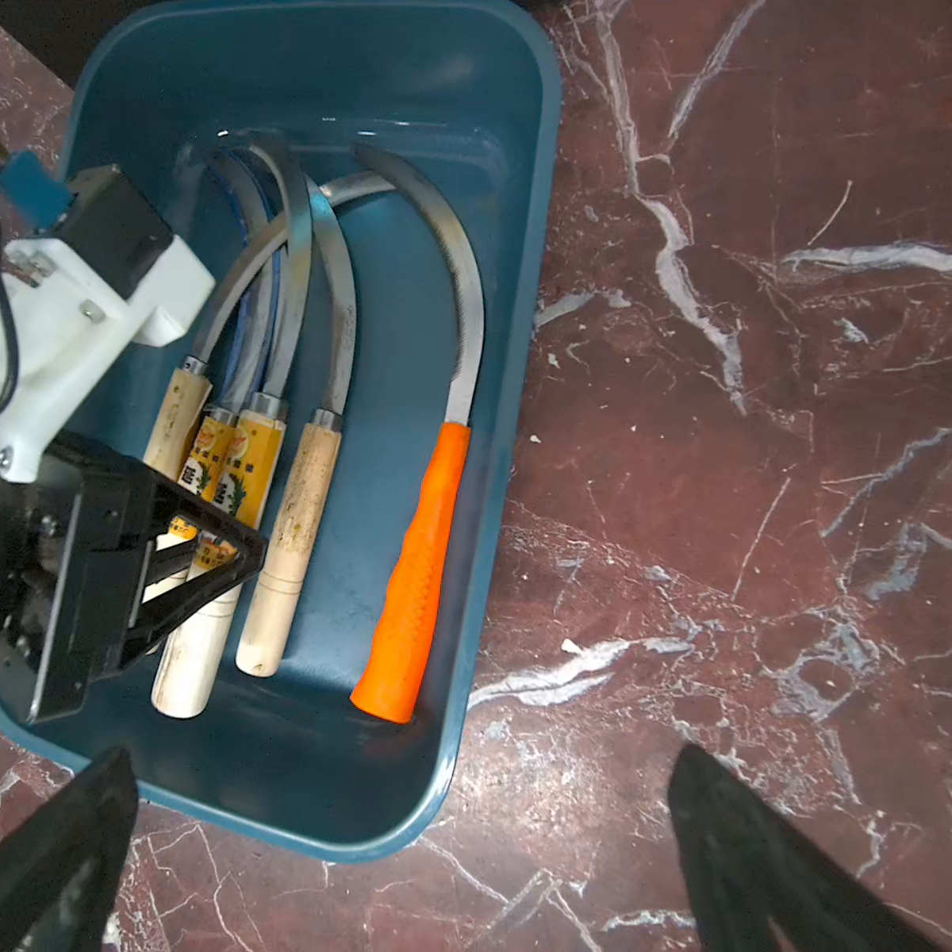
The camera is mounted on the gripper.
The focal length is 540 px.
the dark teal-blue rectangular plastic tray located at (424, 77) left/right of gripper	right
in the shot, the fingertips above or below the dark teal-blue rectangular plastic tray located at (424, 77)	below
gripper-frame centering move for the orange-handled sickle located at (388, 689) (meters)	left by 0.007, then down by 0.125
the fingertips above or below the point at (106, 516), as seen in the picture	below
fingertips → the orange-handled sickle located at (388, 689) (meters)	0.183
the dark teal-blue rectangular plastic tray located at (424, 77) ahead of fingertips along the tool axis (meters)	0.267
